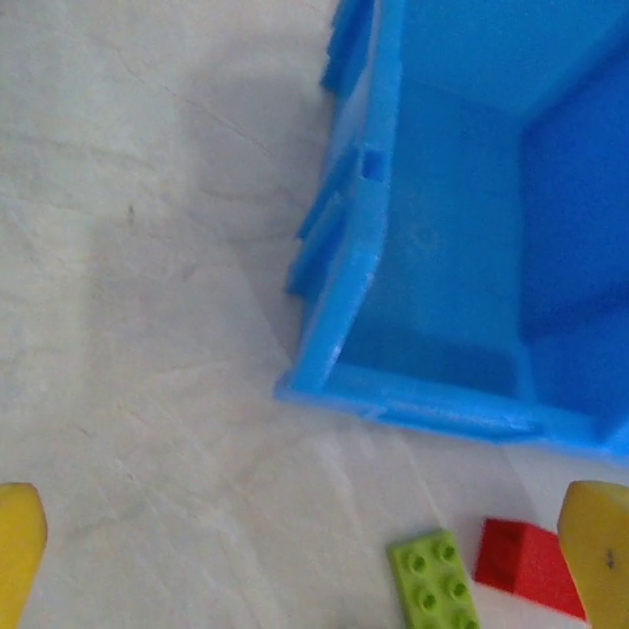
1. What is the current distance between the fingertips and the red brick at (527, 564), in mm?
~182mm
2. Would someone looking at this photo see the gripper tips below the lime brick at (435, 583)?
No
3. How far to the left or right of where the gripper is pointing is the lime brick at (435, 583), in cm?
Right 6.3cm
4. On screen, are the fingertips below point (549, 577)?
No
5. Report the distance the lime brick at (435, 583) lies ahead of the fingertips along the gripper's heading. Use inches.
~3.5in
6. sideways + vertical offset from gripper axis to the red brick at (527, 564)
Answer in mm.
Right 101mm and down 124mm
